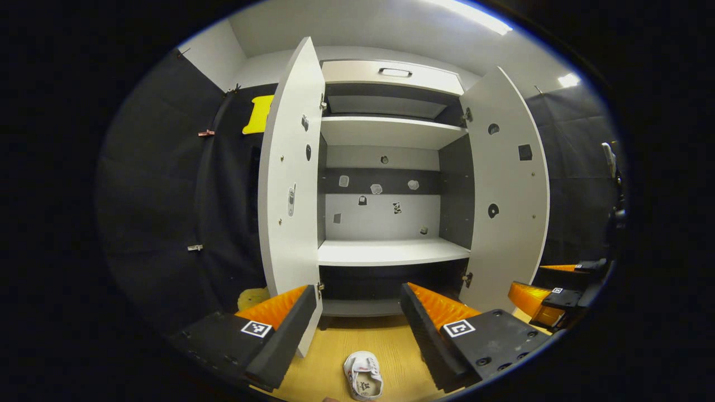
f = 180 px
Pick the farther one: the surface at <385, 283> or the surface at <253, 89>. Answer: The surface at <253, 89>
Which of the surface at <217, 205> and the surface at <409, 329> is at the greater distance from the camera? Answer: The surface at <217, 205>
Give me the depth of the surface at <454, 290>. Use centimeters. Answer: About 48.2 cm
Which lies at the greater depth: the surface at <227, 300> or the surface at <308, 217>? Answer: The surface at <227, 300>
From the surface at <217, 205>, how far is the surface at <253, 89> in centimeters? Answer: About 87.7 cm
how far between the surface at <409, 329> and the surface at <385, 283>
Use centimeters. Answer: About 23.1 cm
